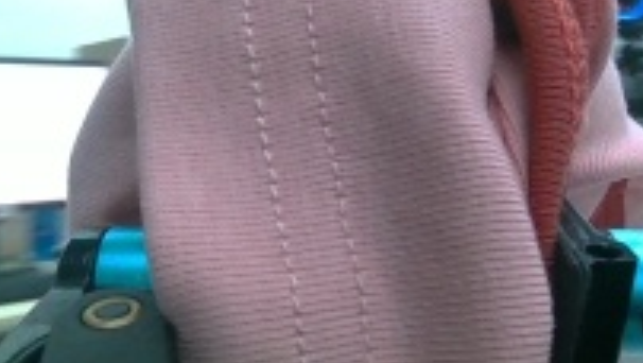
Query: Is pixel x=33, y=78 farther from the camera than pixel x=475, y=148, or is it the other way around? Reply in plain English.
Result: Between pixel x=33, y=78 and pixel x=475, y=148, the more distant from the lens is pixel x=33, y=78.
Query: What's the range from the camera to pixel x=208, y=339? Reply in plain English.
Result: From where the picture was taken, pixel x=208, y=339 is about 74 mm away.
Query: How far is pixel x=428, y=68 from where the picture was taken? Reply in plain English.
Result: The photo places pixel x=428, y=68 at a depth of 80 mm.
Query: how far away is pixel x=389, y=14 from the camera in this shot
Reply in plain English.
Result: The photo places pixel x=389, y=14 at a depth of 82 mm.
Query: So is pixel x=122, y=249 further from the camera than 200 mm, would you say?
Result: Nope
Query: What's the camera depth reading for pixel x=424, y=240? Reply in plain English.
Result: The distance between the lens and pixel x=424, y=240 is 78 mm.
